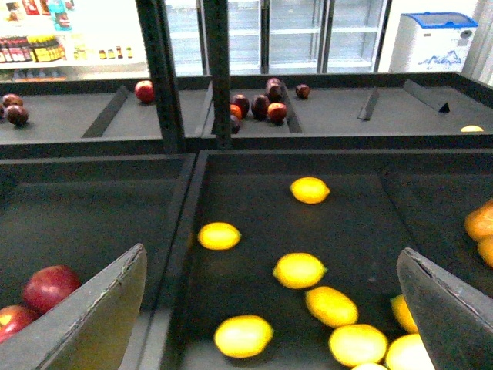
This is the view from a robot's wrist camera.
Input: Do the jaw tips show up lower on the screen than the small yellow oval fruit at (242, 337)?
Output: No.
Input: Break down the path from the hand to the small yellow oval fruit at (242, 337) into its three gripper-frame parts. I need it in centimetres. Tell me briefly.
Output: Roughly 1.5 cm left, 33.7 cm down and 19.9 cm forward.
